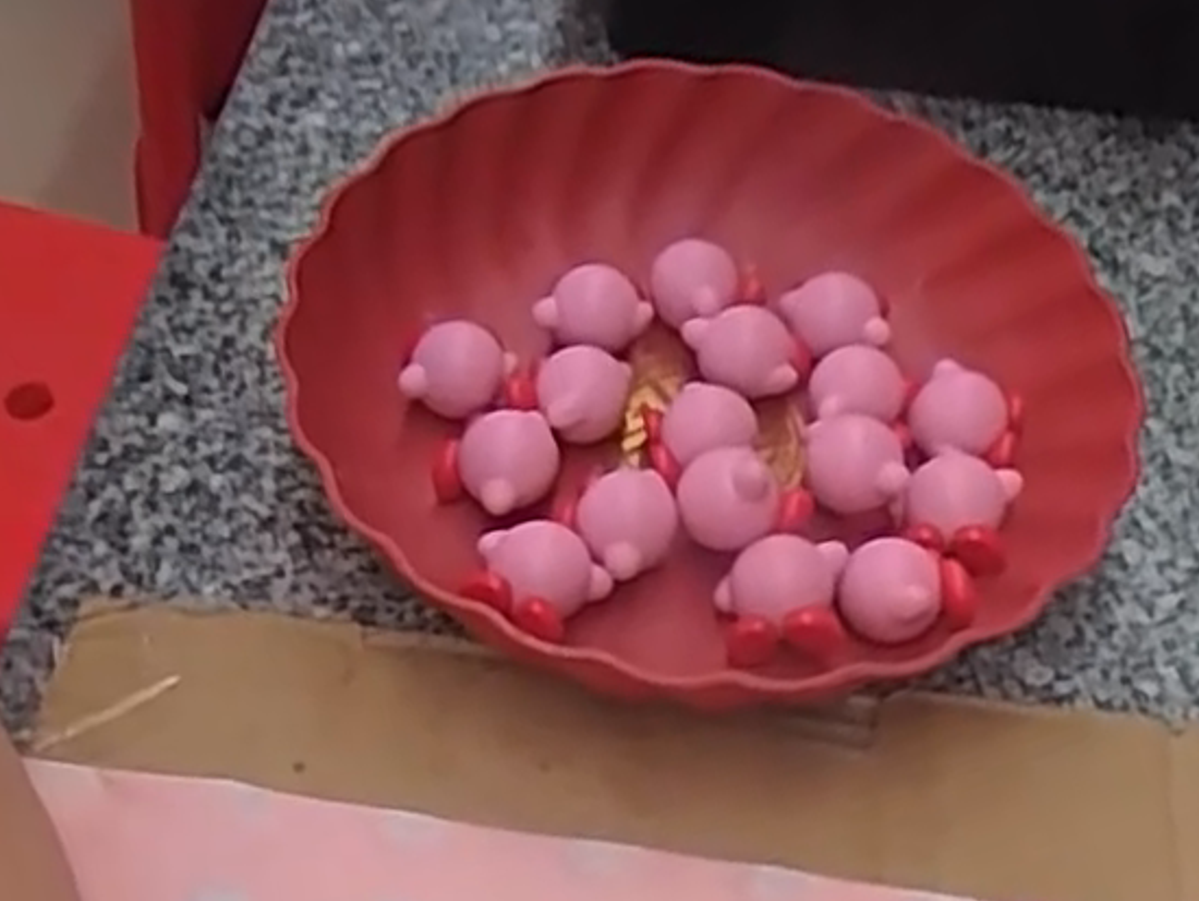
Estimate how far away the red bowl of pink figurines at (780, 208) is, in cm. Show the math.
Edge pixels: (282, 383), (1137, 383)
Real size ≈ 26.6 cm
Size in the image = 1137 − 282 = 855 px
Focal length ≈ 1450 px
Distance from the camera = focal length × real size ÷ size in the image = 1450 × 26.6 ÷ 855 = 45.1 cm
